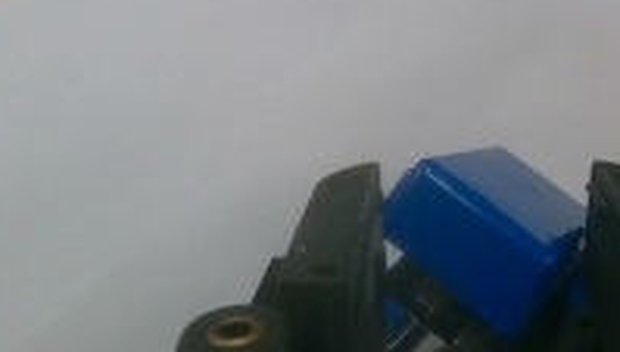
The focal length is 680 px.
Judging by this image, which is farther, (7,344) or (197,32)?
(197,32)

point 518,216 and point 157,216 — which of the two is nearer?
point 518,216

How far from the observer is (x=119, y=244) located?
205mm

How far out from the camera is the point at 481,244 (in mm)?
90

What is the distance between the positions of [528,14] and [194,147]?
0.18 m

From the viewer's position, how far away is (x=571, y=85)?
0.928 feet

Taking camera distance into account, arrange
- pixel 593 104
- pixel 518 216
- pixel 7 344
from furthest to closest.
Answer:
pixel 593 104, pixel 7 344, pixel 518 216

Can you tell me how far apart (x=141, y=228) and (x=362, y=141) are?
0.08 meters

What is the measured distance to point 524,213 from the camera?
93 mm

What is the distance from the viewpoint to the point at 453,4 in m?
0.32

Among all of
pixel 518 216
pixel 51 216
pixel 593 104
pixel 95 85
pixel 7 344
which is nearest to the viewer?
pixel 518 216

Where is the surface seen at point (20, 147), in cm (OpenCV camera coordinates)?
(-8.9, -0.9, 22.8)

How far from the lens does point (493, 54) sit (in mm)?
294

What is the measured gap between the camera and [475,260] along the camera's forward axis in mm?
92

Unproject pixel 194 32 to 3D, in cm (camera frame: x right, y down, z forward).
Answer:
(-4.4, -5.7, 28.0)

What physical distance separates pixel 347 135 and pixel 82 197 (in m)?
0.09

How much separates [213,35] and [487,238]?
0.21m

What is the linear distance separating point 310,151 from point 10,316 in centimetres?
10.3

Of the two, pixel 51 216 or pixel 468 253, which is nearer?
pixel 468 253

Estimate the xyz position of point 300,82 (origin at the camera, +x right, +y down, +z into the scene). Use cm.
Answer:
(-0.3, -3.6, 26.6)

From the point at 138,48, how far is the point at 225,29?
3.5 cm

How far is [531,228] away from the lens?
0.291ft

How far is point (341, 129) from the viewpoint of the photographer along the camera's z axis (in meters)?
0.25
